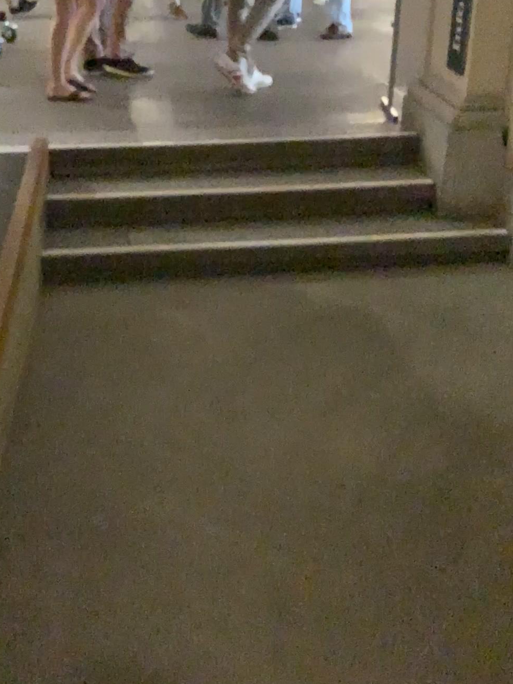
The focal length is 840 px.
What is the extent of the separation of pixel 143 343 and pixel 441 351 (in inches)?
42.5

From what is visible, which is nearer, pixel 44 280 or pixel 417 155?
pixel 44 280

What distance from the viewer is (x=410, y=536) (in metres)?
2.21

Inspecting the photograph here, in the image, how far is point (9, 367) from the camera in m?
2.68

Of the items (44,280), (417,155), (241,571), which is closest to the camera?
(241,571)

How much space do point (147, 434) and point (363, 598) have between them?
0.88 metres

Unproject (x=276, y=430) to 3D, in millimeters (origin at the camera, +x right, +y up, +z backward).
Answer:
(62, -271, -2626)

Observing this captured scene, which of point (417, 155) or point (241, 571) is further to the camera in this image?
point (417, 155)

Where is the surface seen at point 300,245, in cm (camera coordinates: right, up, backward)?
(19, 41, -361)

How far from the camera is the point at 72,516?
2.26 m

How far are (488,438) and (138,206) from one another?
6.40 feet

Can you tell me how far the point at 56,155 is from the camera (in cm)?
389

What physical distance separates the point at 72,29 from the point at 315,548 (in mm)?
3448

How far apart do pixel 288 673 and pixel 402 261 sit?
2267 millimetres

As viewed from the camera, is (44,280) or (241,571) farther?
(44,280)

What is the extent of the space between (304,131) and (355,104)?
65 centimetres

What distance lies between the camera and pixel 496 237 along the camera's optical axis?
12.5ft

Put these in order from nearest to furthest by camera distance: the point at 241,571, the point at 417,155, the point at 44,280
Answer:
the point at 241,571 → the point at 44,280 → the point at 417,155

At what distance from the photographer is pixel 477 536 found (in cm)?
221

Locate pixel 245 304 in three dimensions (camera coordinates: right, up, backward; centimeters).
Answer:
(-5, 15, -339)

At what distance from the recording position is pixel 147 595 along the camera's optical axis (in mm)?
2021

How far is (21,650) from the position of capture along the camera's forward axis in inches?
73.7

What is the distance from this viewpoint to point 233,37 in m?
4.83
